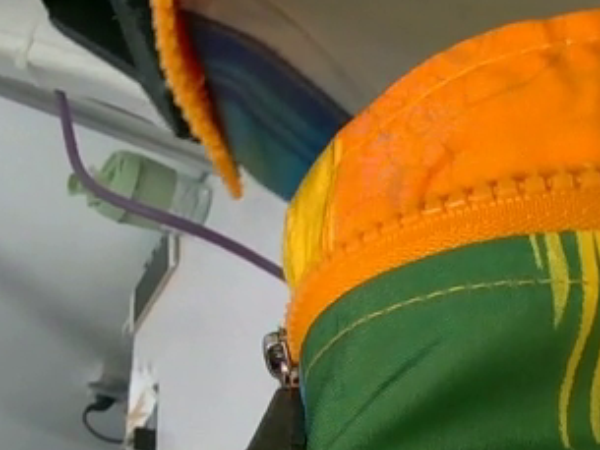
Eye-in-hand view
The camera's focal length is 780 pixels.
camera to point (124, 340) distance pls
(in inches) -> 51.8
Point (292, 91) or point (50, 388), which one's closer? -> point (292, 91)
What distance is there between point (50, 388) and point (124, 340)? (in inches) -> 6.6
In this photo, does point (40, 248) lie less than 100 inches from the point the shot was taken from? True or false? -> True.
Looking at this photo, is point (353, 48) or point (502, 441) farther from where the picture was taken? -> point (353, 48)
How far away from the viewer does point (128, 162) sit? (in inches) -> 35.6
Point (353, 48) from point (502, 441), distance? (in inches) -> 3.6
Measure point (128, 162) to point (40, 248), straight line. (in inches) -> 14.2
